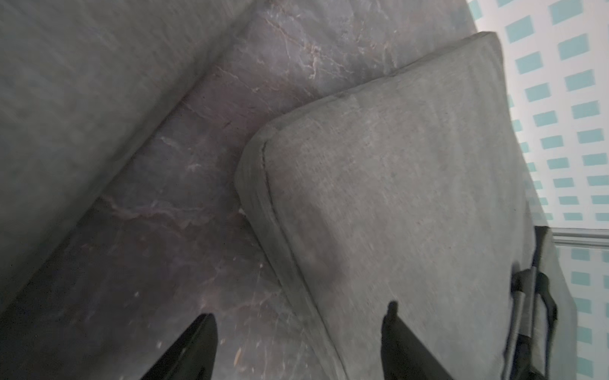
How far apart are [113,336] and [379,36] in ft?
0.824

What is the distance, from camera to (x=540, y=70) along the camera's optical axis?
442 millimetres

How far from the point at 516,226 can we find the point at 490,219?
0.321ft

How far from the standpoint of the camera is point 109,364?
9.1cm

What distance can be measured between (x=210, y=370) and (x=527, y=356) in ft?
1.527

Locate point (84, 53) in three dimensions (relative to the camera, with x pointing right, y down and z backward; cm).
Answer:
(-6.1, -3.5, -6.7)

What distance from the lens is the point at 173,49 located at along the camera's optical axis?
0.272 feet

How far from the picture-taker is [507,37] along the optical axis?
0.425 metres

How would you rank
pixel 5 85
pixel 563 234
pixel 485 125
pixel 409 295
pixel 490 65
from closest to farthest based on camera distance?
pixel 5 85 → pixel 409 295 → pixel 485 125 → pixel 490 65 → pixel 563 234

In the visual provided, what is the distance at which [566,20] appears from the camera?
0.382m

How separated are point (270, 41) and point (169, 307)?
13.7cm

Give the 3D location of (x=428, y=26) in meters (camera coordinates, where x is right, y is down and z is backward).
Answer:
(0.133, -0.166, -0.276)

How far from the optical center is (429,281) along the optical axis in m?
0.169

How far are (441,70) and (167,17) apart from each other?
0.201m

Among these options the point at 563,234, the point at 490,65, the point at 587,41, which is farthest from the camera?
the point at 563,234

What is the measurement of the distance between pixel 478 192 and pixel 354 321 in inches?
7.07

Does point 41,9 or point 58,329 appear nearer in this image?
point 41,9

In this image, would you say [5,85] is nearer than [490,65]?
Yes

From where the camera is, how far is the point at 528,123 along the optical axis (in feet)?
1.692

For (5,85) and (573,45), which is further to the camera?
(573,45)

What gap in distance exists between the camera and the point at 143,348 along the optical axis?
0.098m

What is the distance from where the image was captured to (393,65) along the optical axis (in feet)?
0.735

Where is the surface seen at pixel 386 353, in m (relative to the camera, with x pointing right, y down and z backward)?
(0.029, 0.054, -0.091)
